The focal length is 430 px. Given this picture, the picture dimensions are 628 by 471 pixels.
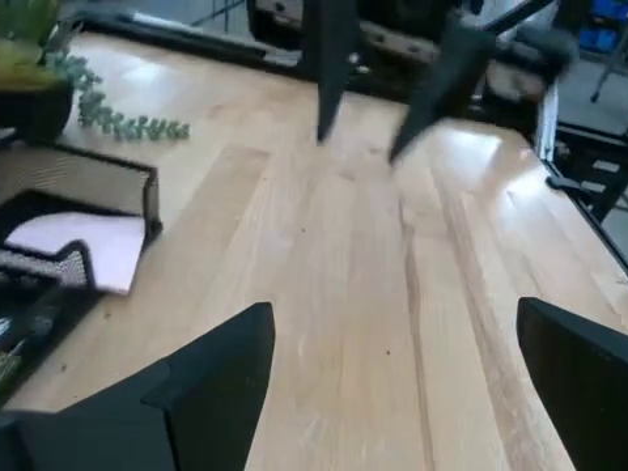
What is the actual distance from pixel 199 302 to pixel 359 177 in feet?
0.800

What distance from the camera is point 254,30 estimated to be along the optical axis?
0.272m

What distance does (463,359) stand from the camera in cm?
27.3

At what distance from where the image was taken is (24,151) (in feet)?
1.022

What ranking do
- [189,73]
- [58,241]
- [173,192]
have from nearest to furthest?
[58,241] < [173,192] < [189,73]

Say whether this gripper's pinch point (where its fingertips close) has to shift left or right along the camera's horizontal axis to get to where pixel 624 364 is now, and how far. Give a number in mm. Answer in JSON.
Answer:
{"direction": "right", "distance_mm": 31}

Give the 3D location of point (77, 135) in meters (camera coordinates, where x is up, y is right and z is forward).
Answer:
(0.097, -0.227, 0.430)

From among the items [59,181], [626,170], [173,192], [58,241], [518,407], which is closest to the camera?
[518,407]

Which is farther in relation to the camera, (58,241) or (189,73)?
(189,73)

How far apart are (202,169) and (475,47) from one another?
28.1 centimetres

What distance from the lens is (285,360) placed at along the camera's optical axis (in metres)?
0.252

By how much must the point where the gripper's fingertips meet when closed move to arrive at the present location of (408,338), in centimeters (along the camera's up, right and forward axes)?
(-4.9, 4.4, 17.3)

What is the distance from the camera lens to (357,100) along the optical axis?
0.675 meters

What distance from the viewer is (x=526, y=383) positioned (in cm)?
26.3

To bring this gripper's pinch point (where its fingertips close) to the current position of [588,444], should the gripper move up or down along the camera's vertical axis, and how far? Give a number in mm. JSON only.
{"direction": "down", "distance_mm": 19}

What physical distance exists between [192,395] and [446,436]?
0.204 m

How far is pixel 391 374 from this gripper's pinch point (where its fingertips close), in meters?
0.163

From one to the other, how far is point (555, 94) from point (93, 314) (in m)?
0.698

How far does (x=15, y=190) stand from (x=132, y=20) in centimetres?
54.3

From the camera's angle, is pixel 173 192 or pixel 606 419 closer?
pixel 606 419

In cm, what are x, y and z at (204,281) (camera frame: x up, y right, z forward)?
(-3.2, -7.4, 29.5)

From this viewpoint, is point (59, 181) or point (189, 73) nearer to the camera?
point (59, 181)

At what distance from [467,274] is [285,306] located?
0.162m

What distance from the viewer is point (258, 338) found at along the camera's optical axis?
0.093 metres

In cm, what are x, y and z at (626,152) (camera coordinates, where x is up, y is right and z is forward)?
(14.6, 54.8, 69.3)

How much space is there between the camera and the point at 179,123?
46.3cm

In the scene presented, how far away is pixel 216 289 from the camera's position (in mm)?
291
